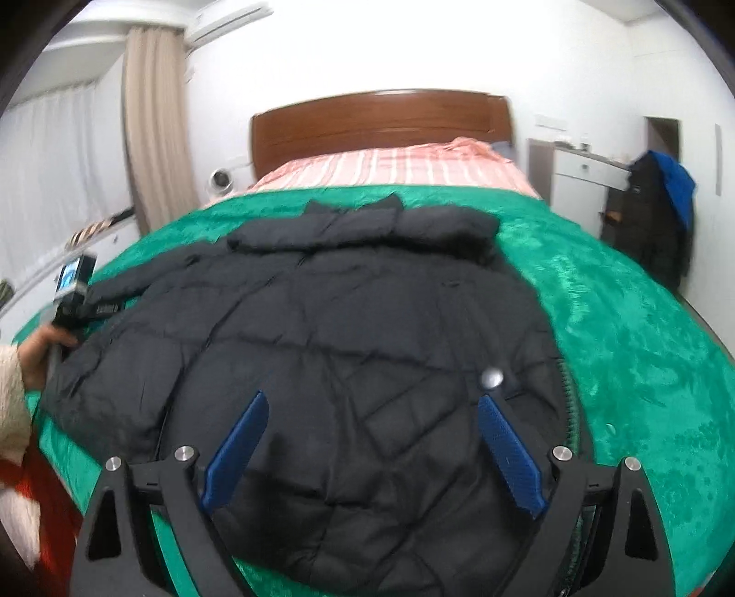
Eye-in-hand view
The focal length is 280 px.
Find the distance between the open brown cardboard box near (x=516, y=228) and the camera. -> I can't see the open brown cardboard box here.
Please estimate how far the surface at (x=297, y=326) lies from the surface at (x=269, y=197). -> About 90.0 cm, straight-line.
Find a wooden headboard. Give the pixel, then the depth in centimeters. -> (x=380, y=123), 149.0 cm
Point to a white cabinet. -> (x=584, y=180)
